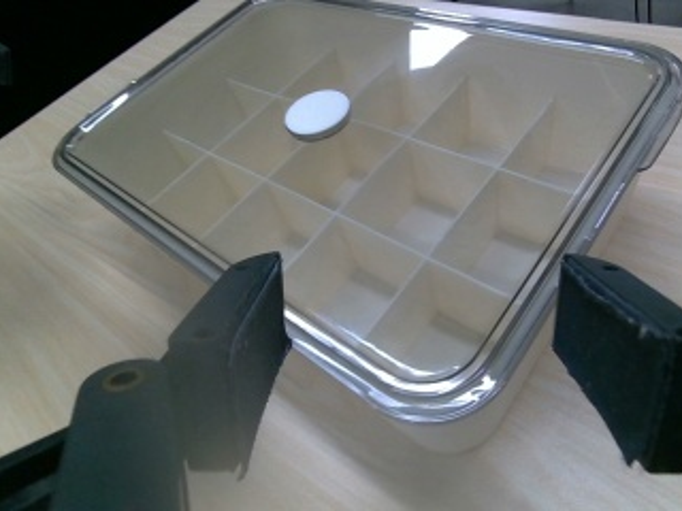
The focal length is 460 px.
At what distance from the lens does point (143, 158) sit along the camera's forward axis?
319 mm

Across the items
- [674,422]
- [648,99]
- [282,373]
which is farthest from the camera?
[282,373]

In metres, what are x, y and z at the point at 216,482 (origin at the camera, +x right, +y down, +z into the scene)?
(-0.059, 0.108, 0.225)

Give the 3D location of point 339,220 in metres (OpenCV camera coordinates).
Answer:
(0.000, -0.018, 0.238)

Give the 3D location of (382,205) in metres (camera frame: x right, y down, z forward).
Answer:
(0.024, -0.029, 0.265)

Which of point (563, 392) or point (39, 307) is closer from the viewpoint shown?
point (563, 392)

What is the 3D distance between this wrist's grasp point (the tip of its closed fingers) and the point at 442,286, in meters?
0.107

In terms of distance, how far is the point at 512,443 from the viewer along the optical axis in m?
0.196

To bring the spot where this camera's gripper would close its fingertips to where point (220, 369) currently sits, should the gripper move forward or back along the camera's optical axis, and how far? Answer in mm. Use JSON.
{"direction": "back", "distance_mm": 42}

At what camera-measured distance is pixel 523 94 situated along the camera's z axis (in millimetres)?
258

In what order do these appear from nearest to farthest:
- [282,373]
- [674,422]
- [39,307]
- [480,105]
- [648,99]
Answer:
[674,422] → [648,99] → [282,373] → [480,105] → [39,307]

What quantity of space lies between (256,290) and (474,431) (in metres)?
0.134

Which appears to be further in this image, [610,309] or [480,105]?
[480,105]

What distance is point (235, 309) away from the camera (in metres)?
0.079

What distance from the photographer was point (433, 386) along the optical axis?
14.0 centimetres

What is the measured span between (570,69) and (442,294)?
0.135 metres

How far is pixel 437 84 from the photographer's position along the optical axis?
0.970 ft

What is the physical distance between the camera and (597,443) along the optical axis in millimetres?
187

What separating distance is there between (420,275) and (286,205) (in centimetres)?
9.9

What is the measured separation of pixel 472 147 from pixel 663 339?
0.852 feet

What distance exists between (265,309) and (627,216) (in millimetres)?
239

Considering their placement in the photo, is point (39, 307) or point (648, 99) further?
point (39, 307)

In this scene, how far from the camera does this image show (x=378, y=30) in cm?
30.3

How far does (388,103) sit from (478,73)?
0.068 m

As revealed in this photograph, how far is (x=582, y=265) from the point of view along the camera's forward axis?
0.289 feet

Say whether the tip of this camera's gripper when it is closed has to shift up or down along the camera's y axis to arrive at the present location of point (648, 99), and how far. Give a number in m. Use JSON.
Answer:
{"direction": "up", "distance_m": 0.072}

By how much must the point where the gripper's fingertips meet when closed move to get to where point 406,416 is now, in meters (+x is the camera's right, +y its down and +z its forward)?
(0.002, 0.042, 0.027)
